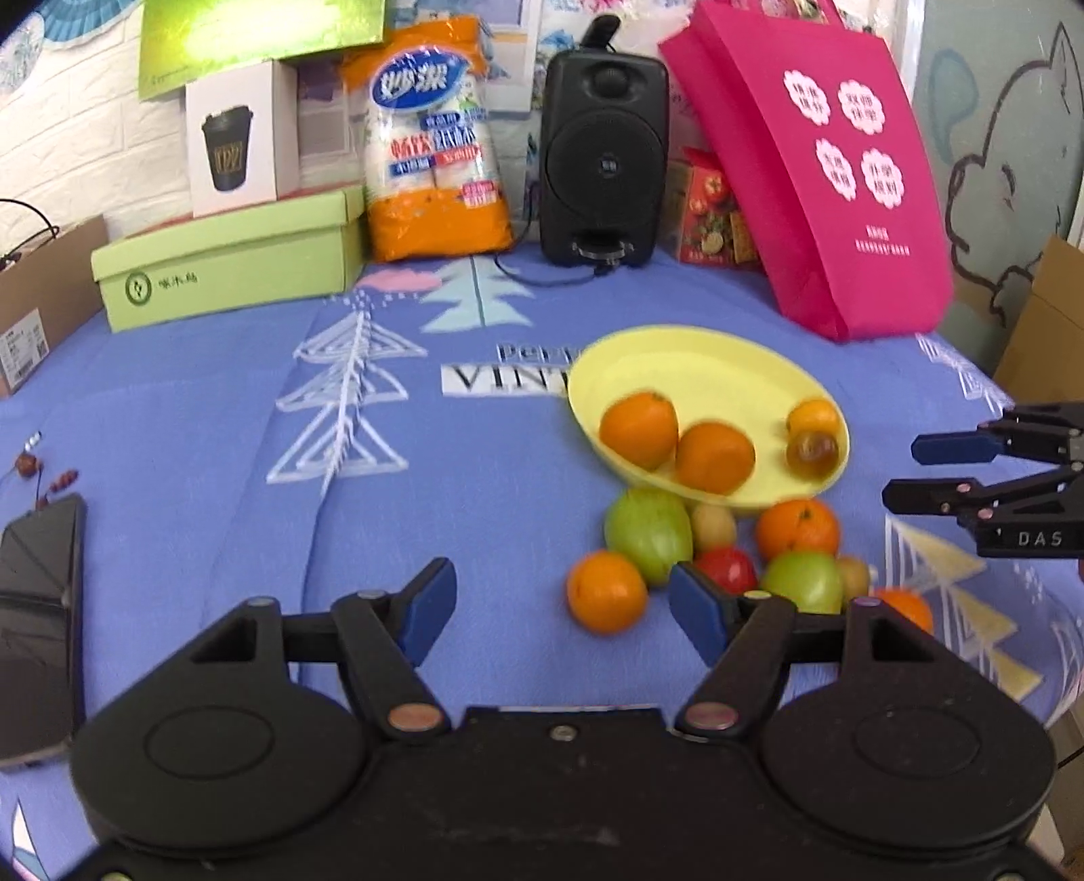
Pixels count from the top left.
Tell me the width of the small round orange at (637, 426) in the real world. 0.040 m
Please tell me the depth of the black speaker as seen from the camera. 0.418 m
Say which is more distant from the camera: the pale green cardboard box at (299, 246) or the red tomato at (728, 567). the pale green cardboard box
